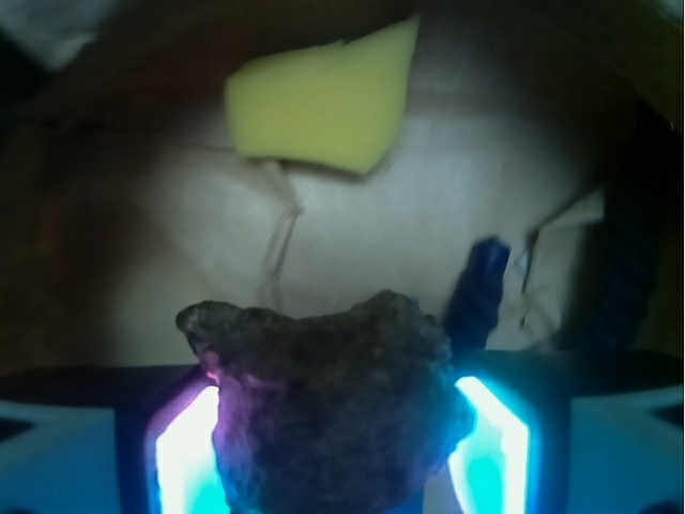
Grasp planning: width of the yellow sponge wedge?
About 1.7 inches.
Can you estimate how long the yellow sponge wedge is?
About 2.5 inches.
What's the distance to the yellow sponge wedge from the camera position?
About 4.6 inches.
